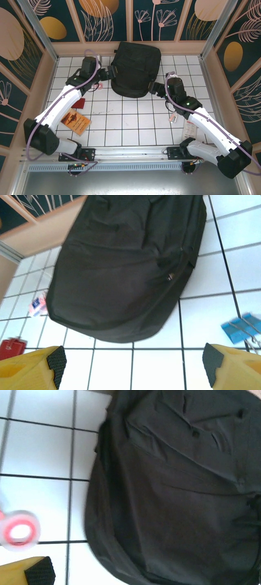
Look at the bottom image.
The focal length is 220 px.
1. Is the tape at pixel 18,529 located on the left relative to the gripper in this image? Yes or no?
Yes.
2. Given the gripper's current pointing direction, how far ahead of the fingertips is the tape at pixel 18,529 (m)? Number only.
0.168
